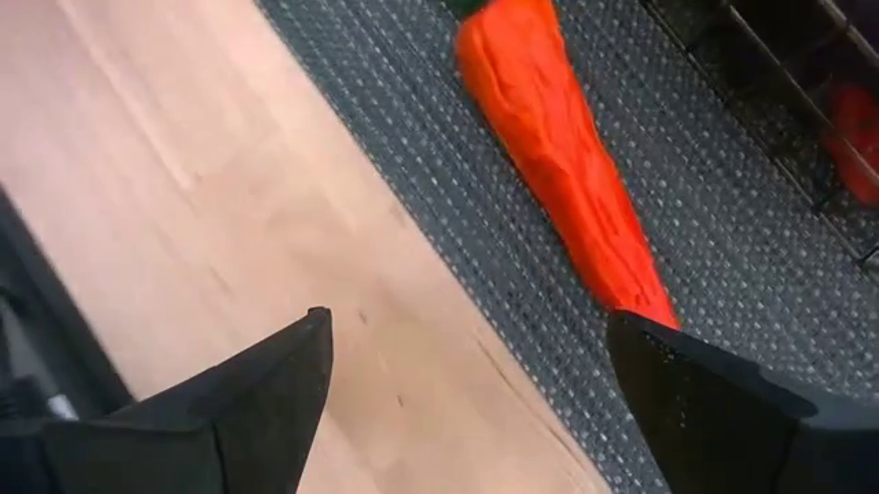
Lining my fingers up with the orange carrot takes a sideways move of 1.8 cm right.
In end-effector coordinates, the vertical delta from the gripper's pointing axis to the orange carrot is 5.9 cm up.
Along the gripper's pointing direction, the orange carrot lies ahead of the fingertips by 7.0 cm.
